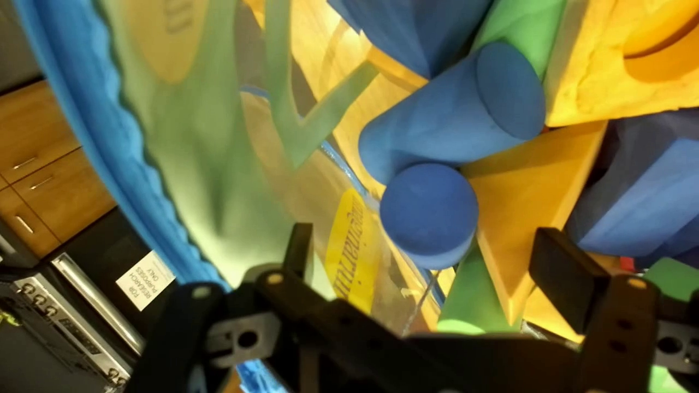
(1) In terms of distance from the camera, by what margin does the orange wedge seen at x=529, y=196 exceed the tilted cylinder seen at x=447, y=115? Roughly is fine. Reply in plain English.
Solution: Behind the tilted cylinder seen at x=447, y=115, at a greater camera distance, sits the orange wedge seen at x=529, y=196, by 3 cm.
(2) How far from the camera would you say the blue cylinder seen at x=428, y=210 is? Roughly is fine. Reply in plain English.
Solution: In camera coordinates, the blue cylinder seen at x=428, y=210 has a depth of 17 cm.
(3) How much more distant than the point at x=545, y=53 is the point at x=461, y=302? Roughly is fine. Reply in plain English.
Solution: Subtracting the depth of the point at x=545, y=53 from that of the point at x=461, y=302 gives 4 cm.
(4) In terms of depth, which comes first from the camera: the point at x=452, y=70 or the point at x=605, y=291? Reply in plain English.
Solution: Between the point at x=452, y=70 and the point at x=605, y=291, the one that comes first in depth is the point at x=605, y=291.
